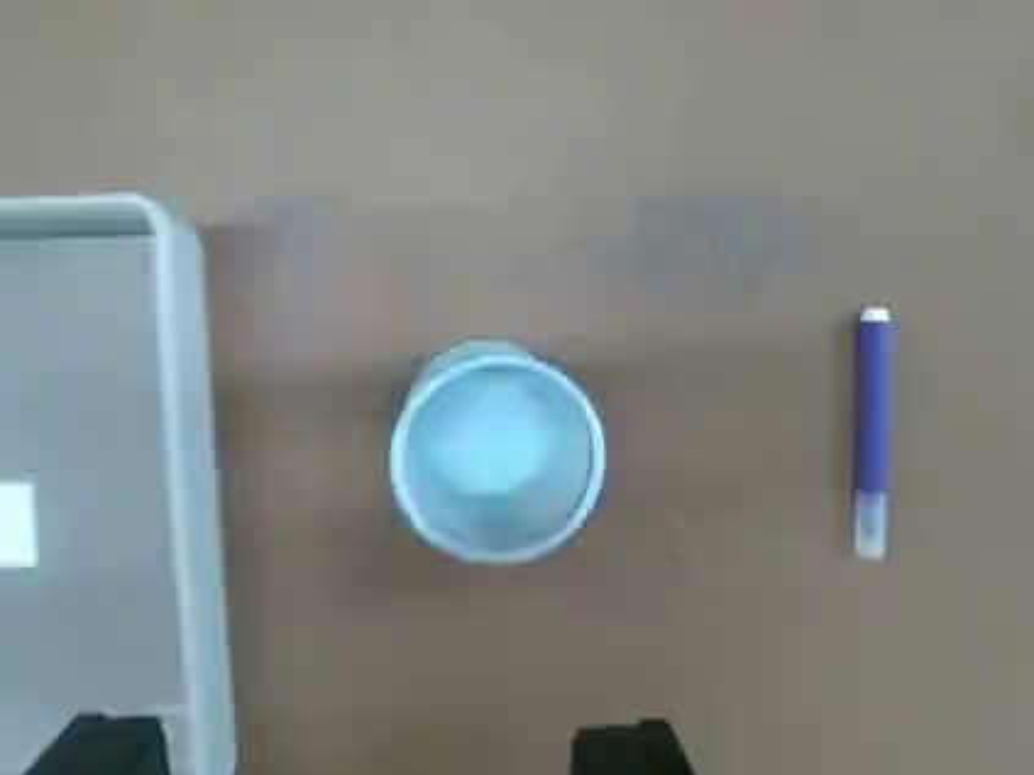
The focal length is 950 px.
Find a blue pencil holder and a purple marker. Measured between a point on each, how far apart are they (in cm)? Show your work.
Blue pencil holder: pixel (495, 455), depth ≈ 49.2 cm
Purple marker: pixel (871, 431), depth ≈ 49.1 cm
Offset across the image ≈ 19.7 cm
Depth offset = 49.2 − 49.1 = 0.1 cm
Total distance = √(offset across the image² + depth offset²) = √(19.7² + 0.1²) = 19.7 cm
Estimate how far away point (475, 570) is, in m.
0.511
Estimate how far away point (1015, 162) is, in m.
0.475
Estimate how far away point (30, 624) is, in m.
0.511
